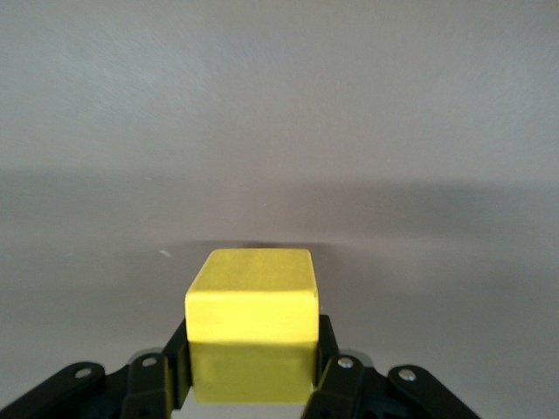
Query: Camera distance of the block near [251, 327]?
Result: 126 millimetres
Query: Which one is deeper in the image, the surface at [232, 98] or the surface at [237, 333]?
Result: the surface at [232, 98]
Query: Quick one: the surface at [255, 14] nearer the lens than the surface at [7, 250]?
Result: yes
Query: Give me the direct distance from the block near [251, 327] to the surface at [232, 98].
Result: 123 millimetres
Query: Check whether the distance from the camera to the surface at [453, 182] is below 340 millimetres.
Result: yes
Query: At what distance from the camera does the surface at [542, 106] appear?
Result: 181 millimetres
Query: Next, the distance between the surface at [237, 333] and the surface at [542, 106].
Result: 196 millimetres
